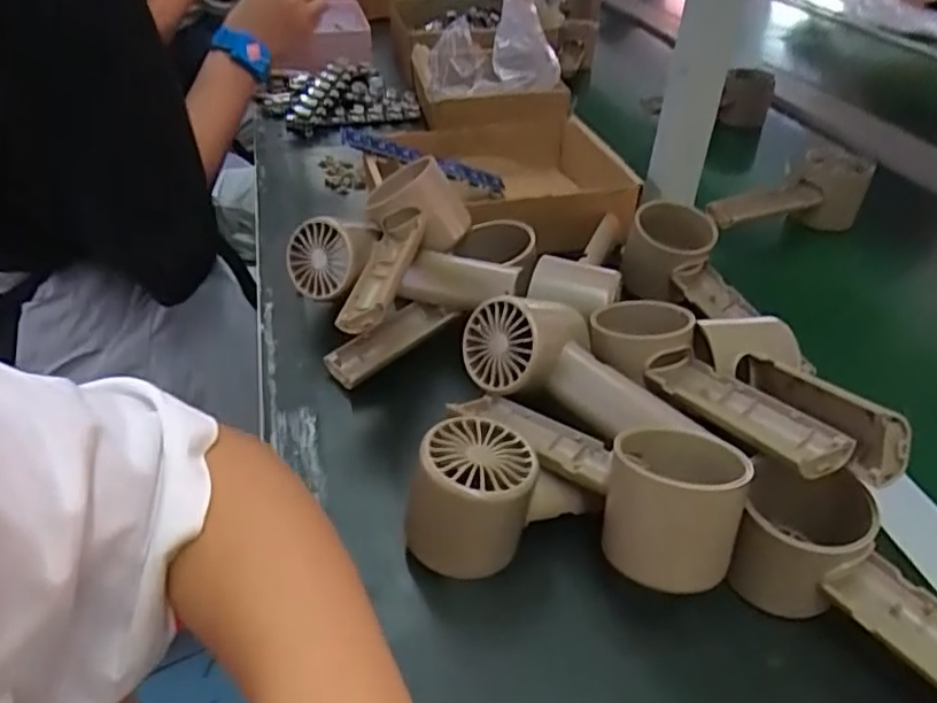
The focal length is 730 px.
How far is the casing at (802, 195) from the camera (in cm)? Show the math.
Edge pixels: (706, 204), (860, 205)
True size ≈ 13.6 cm
Size in the image = √((860 - 706)² + (205 - 204)²) = 154 px
Depth = focal length × true size / size in the image = 730 × 13.6 / 154 = 64.5 cm
